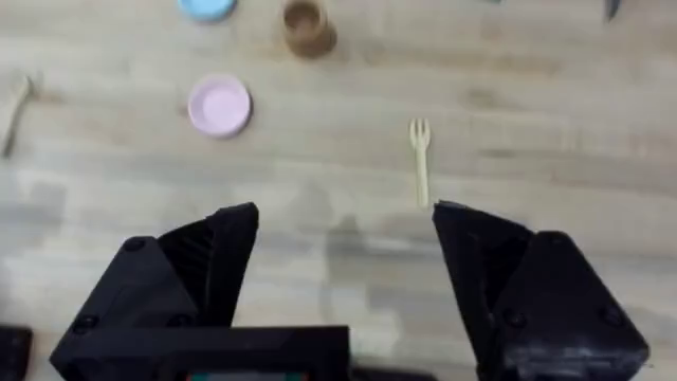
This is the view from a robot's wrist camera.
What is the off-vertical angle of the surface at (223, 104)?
87 deg

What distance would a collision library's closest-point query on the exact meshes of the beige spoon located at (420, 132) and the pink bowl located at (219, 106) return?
0.201 m

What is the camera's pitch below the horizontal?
83 deg

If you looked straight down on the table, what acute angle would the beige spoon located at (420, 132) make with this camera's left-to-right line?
89 deg

